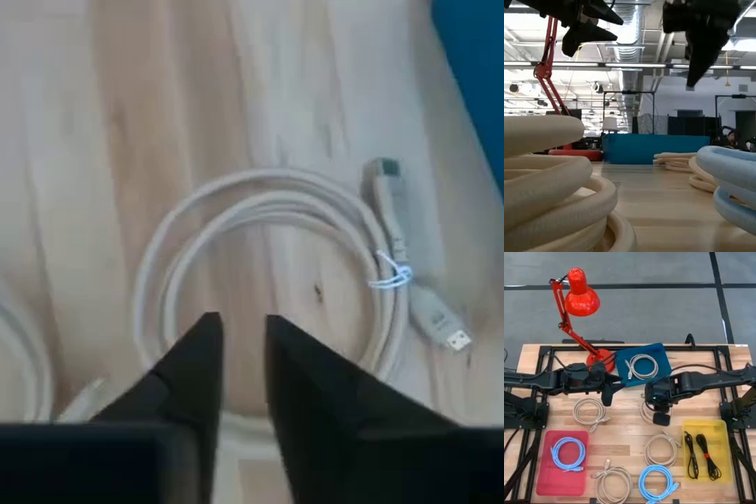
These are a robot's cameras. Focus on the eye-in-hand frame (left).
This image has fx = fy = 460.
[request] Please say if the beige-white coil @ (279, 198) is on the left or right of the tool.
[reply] right
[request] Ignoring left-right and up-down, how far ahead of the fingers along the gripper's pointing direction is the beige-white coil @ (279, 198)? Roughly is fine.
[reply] roughly 15 cm
